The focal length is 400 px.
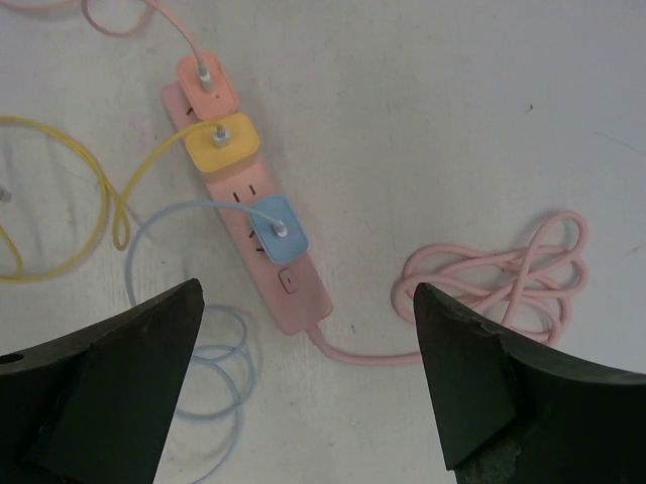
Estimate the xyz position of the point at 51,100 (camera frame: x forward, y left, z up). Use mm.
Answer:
(288, 200, 109)

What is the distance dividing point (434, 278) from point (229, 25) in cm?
26.6

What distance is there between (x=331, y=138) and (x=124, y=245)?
7.19 inches

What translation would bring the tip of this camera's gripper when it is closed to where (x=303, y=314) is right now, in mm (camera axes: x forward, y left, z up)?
(143, 8, -32)

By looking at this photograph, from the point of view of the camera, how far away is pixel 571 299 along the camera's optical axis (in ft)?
1.207

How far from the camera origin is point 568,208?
369 millimetres

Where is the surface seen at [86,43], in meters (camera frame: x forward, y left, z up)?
(0.293, 0.178, 0.153)

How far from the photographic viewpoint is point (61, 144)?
11.38 inches

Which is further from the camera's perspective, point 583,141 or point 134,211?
point 583,141

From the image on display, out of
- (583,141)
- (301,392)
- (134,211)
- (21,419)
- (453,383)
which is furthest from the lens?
(583,141)

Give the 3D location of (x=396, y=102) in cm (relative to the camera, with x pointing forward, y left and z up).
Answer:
(33.8, -6.2, 12.5)

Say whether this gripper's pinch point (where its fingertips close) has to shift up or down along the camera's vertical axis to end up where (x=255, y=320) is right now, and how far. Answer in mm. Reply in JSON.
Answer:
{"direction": "down", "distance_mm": 41}

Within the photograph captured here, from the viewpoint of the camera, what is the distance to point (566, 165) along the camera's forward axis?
369 mm

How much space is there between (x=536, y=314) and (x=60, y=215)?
1.327 feet

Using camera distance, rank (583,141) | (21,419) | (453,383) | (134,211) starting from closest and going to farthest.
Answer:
(21,419), (453,383), (134,211), (583,141)

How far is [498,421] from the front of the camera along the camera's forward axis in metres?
0.080

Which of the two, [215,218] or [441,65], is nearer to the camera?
[215,218]

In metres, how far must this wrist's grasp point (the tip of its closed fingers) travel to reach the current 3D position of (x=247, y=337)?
0.180

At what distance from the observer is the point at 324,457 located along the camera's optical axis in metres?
0.322

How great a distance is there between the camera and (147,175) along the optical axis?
0.301 metres

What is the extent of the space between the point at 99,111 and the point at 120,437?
10.92 inches

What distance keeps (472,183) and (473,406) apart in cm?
29.1

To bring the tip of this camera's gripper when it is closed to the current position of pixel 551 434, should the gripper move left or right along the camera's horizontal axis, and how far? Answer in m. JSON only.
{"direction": "right", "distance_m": 0.043}

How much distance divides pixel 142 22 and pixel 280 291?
23.2 centimetres

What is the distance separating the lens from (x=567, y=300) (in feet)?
1.186

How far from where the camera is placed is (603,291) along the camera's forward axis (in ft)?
1.229

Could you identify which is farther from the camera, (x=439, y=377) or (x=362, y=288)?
(x=362, y=288)
